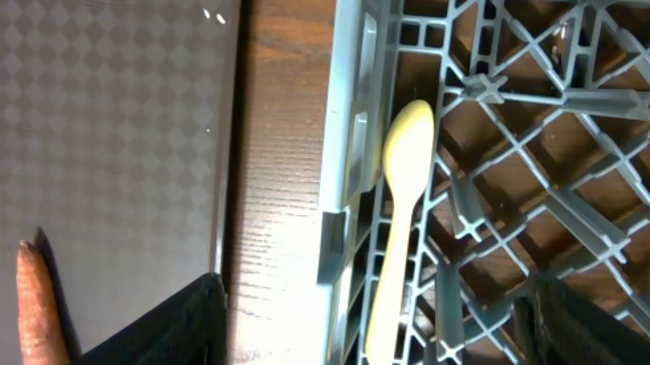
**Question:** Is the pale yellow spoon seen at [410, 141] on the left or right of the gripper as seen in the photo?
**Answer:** Going by the photo, right.

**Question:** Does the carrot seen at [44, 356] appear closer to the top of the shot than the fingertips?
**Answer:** No.

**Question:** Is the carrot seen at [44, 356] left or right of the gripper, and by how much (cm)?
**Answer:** 22.7 centimeters to the left, more or less.

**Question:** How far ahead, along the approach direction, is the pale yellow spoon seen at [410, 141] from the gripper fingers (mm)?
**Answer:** Something like 127 millimeters.

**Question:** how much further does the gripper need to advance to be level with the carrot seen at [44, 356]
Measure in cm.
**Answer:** 13.9 centimeters from the fingertips.

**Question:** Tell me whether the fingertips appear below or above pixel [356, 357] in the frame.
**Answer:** The fingertips appear above pixel [356, 357] in the frame.

